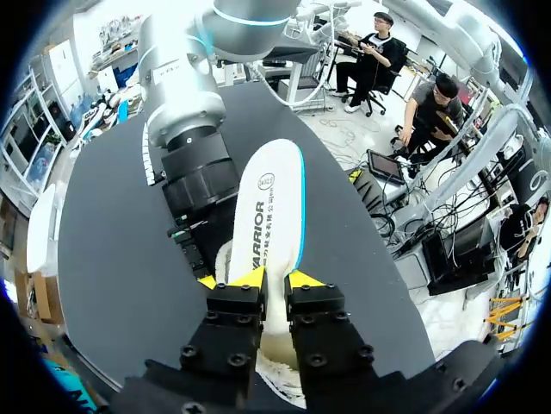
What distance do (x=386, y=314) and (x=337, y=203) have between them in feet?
0.68

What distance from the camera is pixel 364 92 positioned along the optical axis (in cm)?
165.1

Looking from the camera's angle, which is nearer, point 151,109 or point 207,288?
point 151,109

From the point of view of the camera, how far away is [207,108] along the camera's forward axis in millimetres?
153

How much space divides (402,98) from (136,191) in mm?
4214

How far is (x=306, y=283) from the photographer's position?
0.294 ft

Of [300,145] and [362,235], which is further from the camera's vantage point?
[300,145]

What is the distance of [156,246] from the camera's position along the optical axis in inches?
8.99

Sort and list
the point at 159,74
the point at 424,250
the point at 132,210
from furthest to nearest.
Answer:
1. the point at 424,250
2. the point at 132,210
3. the point at 159,74

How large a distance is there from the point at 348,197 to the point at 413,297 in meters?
1.25

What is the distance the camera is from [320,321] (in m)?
0.06

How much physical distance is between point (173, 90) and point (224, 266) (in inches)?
7.68

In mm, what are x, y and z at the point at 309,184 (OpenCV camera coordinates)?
(55, -32, 308)

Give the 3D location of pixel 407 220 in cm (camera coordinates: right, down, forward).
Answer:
(79.3, 10.6, 90.2)

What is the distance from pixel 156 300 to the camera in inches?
7.48

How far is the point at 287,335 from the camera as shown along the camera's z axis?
0.304 ft

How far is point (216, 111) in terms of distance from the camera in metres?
0.17

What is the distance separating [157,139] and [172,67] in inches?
3.17

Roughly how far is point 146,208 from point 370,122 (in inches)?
88.52

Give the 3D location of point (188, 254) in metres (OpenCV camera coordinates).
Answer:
(-0.104, 0.060, 0.191)

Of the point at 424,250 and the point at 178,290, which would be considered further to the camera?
the point at 424,250

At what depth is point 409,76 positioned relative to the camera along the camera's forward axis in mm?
2229

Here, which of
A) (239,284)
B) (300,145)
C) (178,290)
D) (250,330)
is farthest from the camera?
(300,145)
